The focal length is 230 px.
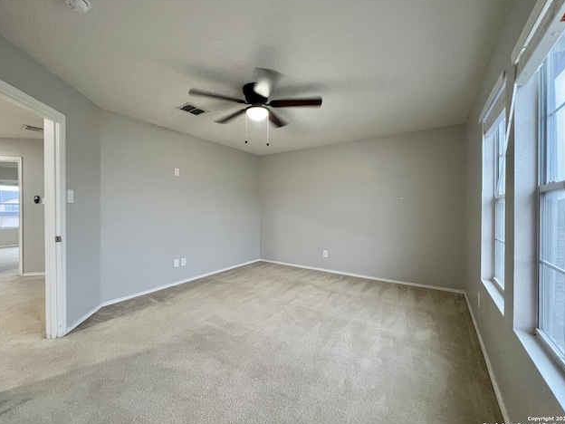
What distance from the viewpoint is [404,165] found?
3.78m

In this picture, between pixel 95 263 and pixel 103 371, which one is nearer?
pixel 103 371

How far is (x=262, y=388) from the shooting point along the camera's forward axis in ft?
5.25

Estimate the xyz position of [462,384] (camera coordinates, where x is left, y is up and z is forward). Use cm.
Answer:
(-125, -120, 163)

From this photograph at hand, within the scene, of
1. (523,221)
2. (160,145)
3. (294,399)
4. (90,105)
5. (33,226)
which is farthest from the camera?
(33,226)

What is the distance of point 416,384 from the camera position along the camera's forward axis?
1644 millimetres

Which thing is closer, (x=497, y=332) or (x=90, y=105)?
(x=497, y=332)

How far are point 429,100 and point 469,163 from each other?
3.36 feet

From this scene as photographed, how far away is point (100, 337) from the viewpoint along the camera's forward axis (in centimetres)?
219

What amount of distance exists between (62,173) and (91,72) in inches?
38.6

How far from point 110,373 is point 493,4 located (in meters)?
3.52

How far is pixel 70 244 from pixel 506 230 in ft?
11.9

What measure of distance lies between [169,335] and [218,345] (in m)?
0.54

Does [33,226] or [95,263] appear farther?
[33,226]

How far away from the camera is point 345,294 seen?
3.33m

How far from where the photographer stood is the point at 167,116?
309cm

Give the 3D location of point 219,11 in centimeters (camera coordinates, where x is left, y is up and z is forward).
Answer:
(39, 125, 144)

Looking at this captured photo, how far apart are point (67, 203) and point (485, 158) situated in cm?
406

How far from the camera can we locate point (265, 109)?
88.6 inches

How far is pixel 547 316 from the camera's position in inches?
46.1

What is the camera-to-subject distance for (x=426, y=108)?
9.30 ft

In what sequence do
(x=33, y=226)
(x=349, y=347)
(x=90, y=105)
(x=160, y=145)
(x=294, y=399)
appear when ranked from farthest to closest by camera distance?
(x=33, y=226), (x=160, y=145), (x=90, y=105), (x=349, y=347), (x=294, y=399)

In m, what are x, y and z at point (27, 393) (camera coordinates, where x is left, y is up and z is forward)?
(1.69, -1.20, 1.53)
